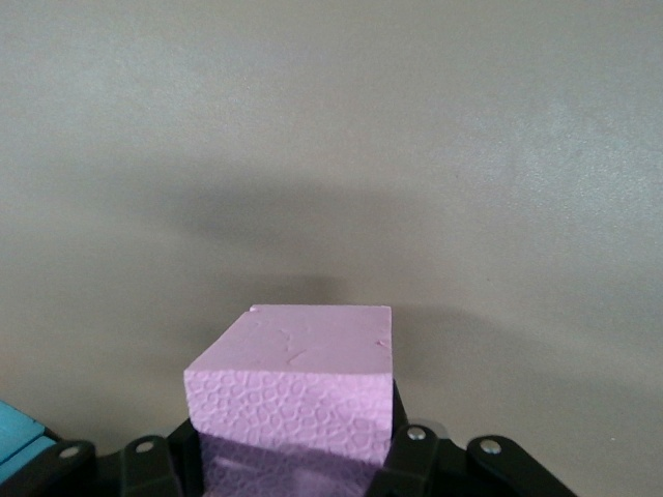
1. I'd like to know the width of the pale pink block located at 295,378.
Somewhere near 5.8 cm.
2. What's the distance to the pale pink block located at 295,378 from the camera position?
I'd say 11.0 cm.
